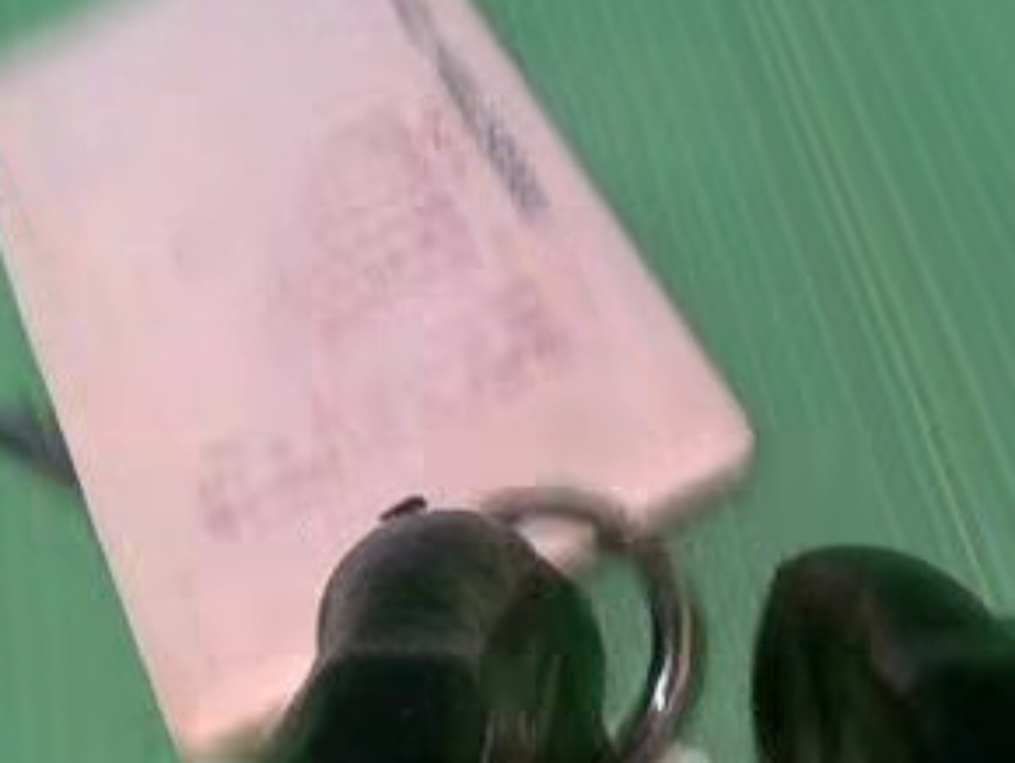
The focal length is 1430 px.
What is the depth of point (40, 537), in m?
0.14
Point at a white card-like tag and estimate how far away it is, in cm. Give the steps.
Position in the image: (330, 285)
Opposite edges: (65, 426), (572, 157)
Size in the image = √((572 - 65)² + (426 - 157)²) = 574 px
Real size ≈ 5.2 cm
Depth = focal length × real size / size in the image = 1430 × 5.2 / 574 = 13.0 cm
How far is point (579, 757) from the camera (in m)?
0.11
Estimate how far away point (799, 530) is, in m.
0.12
